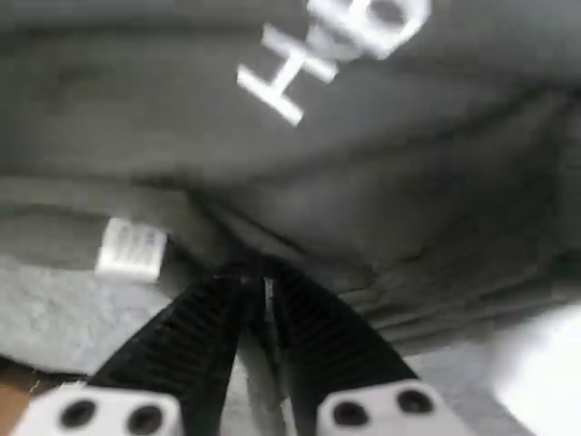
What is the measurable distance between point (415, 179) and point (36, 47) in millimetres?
108

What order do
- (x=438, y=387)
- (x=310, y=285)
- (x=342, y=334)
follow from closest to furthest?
(x=342, y=334) < (x=310, y=285) < (x=438, y=387)

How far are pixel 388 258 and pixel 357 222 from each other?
1.8 cm

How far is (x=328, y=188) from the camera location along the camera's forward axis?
12.4 centimetres

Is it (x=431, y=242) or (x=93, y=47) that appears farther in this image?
(x=431, y=242)

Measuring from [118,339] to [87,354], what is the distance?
0.029m

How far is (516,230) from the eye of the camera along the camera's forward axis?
12.4 cm

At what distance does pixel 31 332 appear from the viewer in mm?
219

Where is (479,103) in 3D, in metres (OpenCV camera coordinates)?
(0.049, -0.028, 0.104)

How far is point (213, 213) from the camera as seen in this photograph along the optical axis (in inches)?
5.13

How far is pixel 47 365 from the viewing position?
240 millimetres

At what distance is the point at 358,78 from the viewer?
0.339 feet

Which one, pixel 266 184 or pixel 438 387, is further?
pixel 438 387

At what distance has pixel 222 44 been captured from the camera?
0.102m

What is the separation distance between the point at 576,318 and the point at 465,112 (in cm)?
8.1

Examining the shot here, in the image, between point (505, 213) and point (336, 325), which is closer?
point (336, 325)

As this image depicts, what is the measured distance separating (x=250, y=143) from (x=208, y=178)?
18mm

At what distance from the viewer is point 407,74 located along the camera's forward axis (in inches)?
3.99

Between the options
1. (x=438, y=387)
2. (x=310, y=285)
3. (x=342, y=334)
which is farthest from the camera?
(x=438, y=387)

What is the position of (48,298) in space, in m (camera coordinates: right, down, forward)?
(-0.113, 0.041, 0.197)

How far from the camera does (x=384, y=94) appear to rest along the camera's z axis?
0.344ft

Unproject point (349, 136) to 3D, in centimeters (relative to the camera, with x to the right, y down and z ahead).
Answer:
(1.7, -2.1, 11.3)

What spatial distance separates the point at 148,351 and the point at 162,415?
19mm
